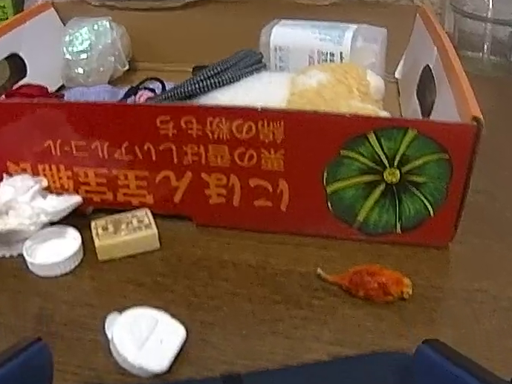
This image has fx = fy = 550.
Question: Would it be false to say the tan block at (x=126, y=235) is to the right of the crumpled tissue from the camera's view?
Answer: no

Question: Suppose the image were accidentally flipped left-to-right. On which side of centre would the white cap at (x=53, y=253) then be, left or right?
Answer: right

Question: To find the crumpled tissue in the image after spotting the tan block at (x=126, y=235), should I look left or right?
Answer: left

